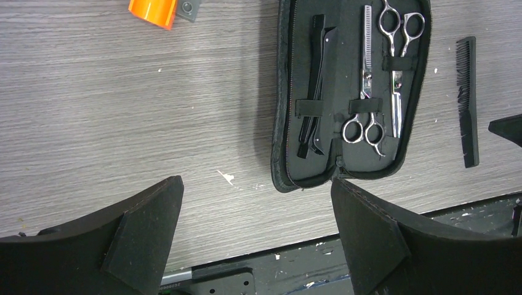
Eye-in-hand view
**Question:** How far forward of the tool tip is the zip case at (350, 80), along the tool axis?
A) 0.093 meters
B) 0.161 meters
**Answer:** B)

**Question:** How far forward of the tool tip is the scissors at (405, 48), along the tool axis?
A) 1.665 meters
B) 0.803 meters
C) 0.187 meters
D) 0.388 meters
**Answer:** C)

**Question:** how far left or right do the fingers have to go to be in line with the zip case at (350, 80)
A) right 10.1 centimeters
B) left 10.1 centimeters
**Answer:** A)

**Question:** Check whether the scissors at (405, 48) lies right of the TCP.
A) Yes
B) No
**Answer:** A)

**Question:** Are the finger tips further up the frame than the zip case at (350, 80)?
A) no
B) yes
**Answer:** A)

